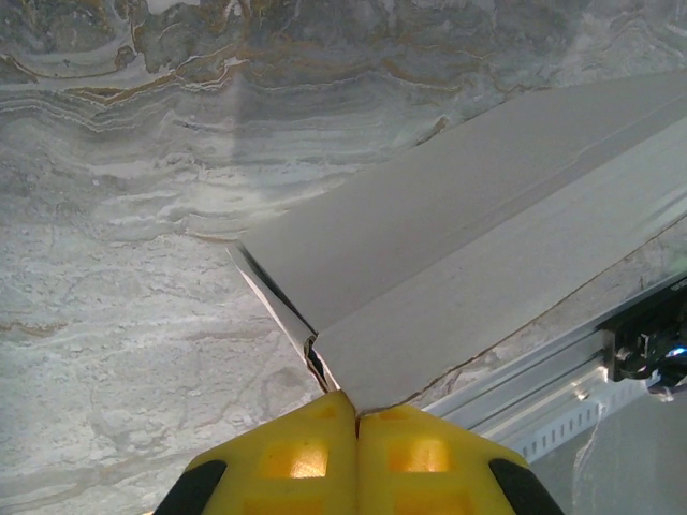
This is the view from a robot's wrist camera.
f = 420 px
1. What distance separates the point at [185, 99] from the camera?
Approximately 0.194m
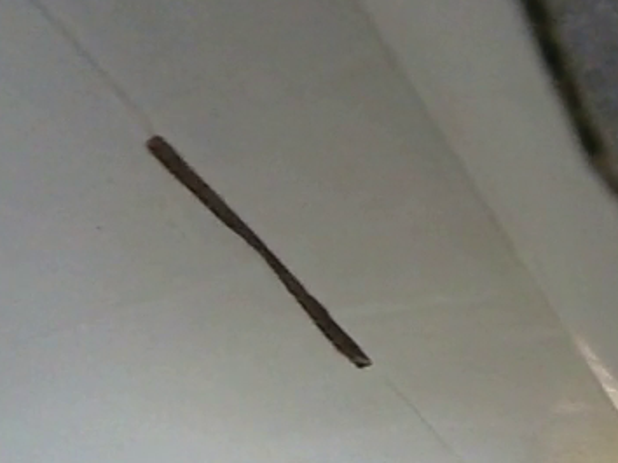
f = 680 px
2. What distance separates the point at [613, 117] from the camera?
Approximately 0.075m
